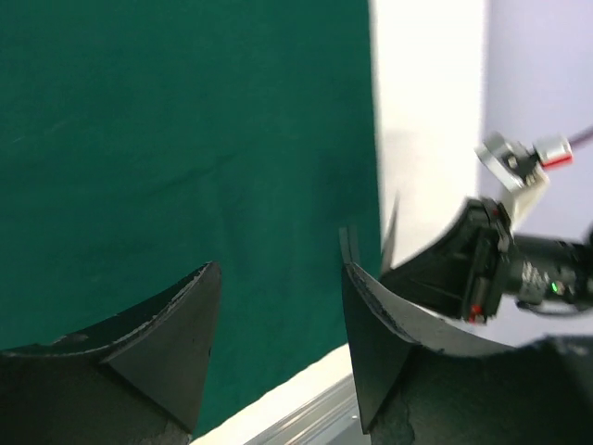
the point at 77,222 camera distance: 29 centimeters.
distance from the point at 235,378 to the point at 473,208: 30 centimeters.
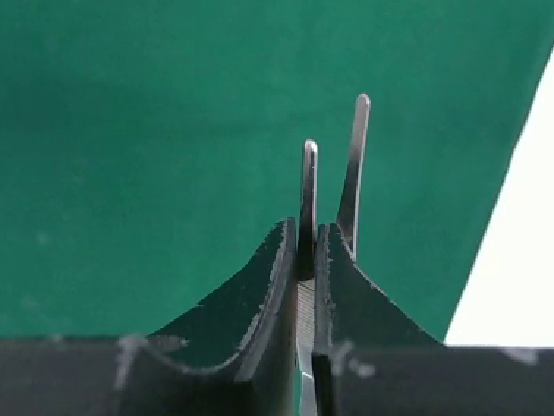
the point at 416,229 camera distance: 47 centimeters.
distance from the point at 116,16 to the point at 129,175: 8 centimeters.
